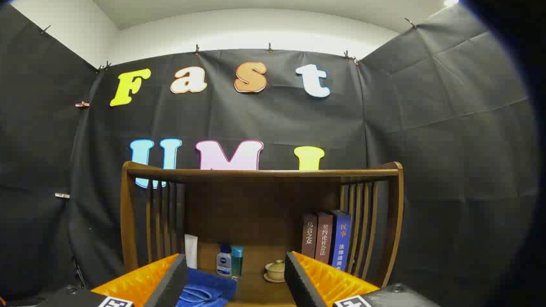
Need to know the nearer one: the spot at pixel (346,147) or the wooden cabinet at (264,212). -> wooden cabinet at (264,212)
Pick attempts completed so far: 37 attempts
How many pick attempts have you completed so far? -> I have completed 37 pick attempts so far.
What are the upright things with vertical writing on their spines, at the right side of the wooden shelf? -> They are books standing upright.
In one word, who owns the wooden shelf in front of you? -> Unknown
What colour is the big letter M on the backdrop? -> Pink
